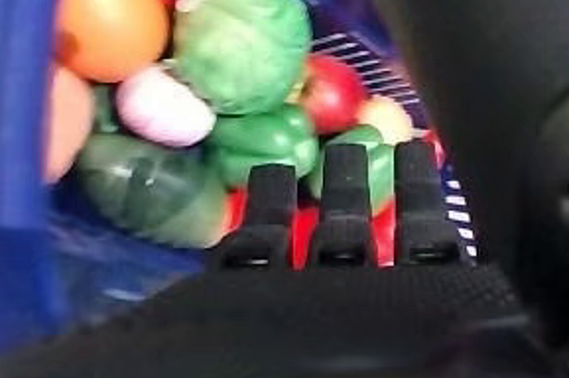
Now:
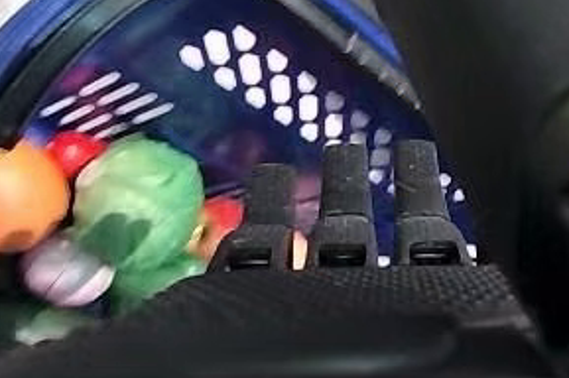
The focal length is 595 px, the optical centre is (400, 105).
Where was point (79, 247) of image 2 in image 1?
[179, 82]
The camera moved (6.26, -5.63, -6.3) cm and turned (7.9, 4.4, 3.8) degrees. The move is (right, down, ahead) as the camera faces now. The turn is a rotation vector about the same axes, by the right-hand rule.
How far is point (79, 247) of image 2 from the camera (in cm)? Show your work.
Same point in image 1: (179, 82)
Lens distortion: small
Corrected for the turn = (179, 82) rotated by (-7.9, -4.4, -3.8) degrees = (126, 182)
Parallax in y = 182 - 247 = -65 px
Pixels from centre = 182 - 105 = 77 px
Depth = (focal length × move down - pixels from centre × move ahead) / parallax = (595 × (-5.63) - 77 × (-6.3)) / (-65) = (-3349.85 - (-485.1)) / (-65) = -2864.75 / (-65) = 44.1 cm
